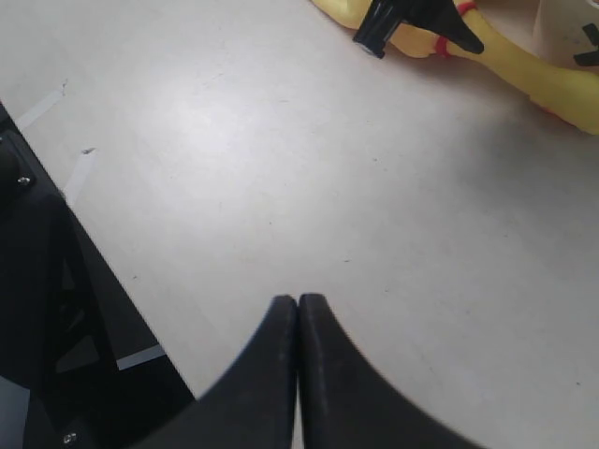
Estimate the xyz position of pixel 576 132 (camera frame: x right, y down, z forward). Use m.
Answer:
(0.226, -0.059, 0.379)

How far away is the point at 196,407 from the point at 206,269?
0.350 m

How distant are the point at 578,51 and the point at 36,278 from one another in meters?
0.520

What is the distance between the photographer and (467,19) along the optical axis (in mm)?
383

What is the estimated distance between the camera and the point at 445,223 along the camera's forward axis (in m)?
0.377

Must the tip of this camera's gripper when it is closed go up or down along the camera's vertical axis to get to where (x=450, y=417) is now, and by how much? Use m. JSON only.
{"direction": "down", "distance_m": 0.117}

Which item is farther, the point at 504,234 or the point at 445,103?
the point at 445,103

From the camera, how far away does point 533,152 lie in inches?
15.00

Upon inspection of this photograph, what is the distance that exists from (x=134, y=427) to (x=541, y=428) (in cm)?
43.7

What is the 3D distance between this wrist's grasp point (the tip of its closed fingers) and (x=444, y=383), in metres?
0.257

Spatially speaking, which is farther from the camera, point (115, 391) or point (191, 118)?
point (115, 391)

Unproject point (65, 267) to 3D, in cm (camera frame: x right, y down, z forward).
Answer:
(-25.3, 6.8, 50.8)

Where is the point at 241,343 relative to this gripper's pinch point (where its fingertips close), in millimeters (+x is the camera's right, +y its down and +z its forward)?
(-45, 82, 259)

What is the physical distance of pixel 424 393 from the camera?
334 millimetres

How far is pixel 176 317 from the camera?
0.402m

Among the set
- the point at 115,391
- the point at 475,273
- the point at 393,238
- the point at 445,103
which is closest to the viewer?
the point at 475,273

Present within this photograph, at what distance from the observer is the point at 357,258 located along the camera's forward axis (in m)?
0.383

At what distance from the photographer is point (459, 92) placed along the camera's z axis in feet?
1.371

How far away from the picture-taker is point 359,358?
0.277ft

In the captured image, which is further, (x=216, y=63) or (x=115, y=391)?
(x=115, y=391)

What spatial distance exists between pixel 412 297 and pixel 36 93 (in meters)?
0.484

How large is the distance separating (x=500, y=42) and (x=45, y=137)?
0.469m

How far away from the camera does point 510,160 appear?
383mm

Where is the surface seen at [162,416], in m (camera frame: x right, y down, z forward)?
(-0.162, 0.254, 0.557)

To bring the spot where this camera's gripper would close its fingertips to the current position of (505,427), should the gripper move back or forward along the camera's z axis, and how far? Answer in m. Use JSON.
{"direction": "forward", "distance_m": 0.195}

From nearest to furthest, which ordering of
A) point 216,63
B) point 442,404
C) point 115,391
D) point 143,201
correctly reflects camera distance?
point 442,404, point 143,201, point 216,63, point 115,391

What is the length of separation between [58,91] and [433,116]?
422 millimetres
